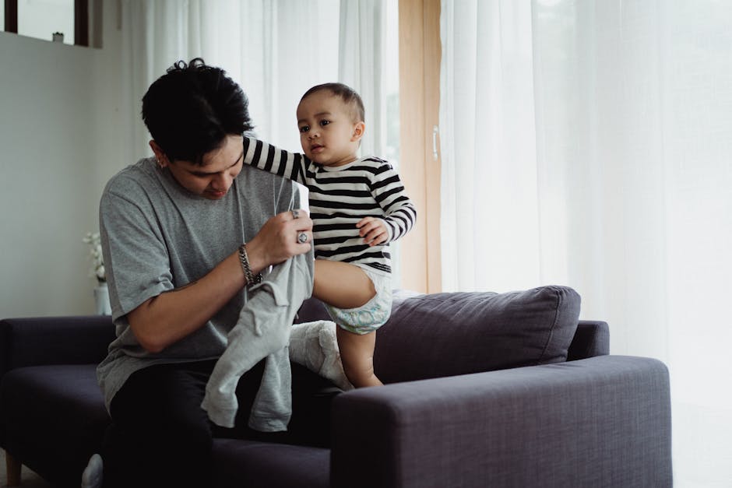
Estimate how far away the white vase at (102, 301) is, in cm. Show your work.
Edges: (100, 283), (105, 315)
Actual size ≈ 18.7 cm
Apparent size = √((105 - 100)² + (315 - 283)²) = 32 px
Focal length ≈ 730 px
Distance = focal length · actual size / apparent size = 730 · 18.7 / 32 = 426.6 cm
